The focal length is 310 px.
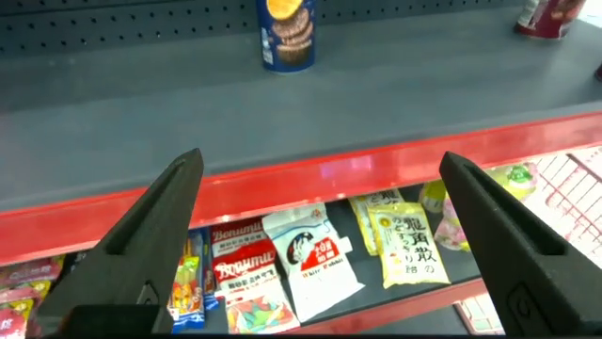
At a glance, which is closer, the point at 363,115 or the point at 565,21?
the point at 363,115

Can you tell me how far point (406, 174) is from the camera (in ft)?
0.91

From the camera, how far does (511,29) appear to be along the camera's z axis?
46.8 cm

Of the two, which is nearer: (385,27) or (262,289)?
(385,27)

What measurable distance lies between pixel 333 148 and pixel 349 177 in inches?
1.13

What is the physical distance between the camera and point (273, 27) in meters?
0.33

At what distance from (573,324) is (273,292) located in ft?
1.81

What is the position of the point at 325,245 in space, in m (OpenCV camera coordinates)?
(0.051, 0.139, 0.623)

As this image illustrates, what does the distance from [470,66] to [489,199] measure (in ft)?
1.11

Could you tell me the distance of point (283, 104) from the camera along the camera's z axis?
0.32 m

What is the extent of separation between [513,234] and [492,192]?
0.075 ft

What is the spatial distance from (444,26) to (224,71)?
35.0 centimetres

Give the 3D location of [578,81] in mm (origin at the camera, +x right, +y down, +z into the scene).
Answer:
(309, -106, 343)

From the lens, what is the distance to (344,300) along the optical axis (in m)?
0.59

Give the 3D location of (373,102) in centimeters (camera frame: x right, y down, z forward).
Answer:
(7.5, -7.6, 31.8)

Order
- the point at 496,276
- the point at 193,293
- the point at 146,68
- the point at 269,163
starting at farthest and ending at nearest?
the point at 193,293, the point at 146,68, the point at 269,163, the point at 496,276

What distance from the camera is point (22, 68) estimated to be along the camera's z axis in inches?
15.90

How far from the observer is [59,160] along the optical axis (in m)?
0.27

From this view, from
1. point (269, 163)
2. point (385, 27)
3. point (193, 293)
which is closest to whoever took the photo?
point (269, 163)

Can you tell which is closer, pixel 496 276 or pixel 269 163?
pixel 496 276

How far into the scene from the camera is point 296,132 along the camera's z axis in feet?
0.93

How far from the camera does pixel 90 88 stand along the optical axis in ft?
1.18

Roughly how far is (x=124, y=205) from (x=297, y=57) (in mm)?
238
